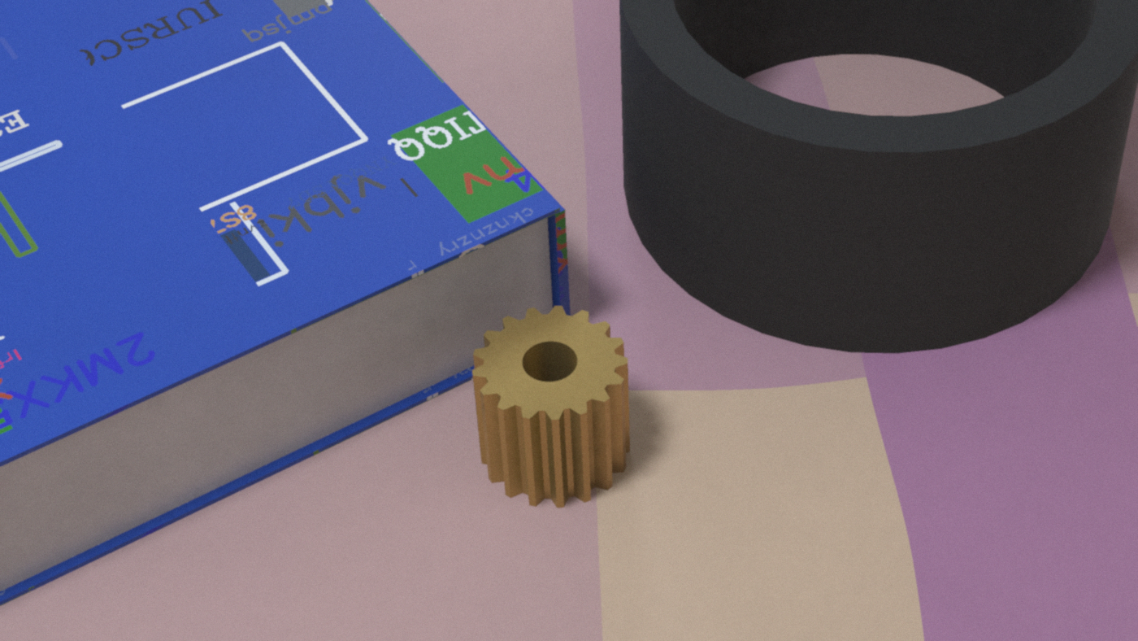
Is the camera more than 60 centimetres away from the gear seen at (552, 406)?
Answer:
no
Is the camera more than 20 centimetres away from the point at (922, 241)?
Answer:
yes
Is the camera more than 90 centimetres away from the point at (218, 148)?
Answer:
no
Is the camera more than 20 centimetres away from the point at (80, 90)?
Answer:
yes
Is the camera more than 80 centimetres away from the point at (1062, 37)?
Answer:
no
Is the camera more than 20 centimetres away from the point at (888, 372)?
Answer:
yes
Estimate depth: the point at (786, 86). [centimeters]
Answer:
43.8 centimetres
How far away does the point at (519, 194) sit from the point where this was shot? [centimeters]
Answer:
37.2 centimetres
